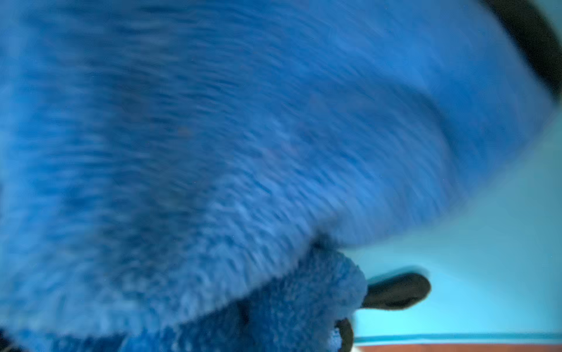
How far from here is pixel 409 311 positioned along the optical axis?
0.443 ft

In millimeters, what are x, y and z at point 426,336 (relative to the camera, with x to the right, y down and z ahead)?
(106, 106, 138)

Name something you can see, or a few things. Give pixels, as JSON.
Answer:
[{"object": "drawing tablet", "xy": [486, 259]}, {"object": "cloth", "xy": [243, 137]}]

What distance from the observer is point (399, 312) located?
5.50 inches

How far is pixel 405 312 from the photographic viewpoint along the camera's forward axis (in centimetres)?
13.7

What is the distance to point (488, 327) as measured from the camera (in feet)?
0.373

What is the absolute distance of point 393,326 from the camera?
0.146m

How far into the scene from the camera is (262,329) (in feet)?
0.201

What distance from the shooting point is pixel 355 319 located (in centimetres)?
15.6

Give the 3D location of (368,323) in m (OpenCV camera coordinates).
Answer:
(0.073, 0.108, 0.152)

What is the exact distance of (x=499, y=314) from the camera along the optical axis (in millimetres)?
108
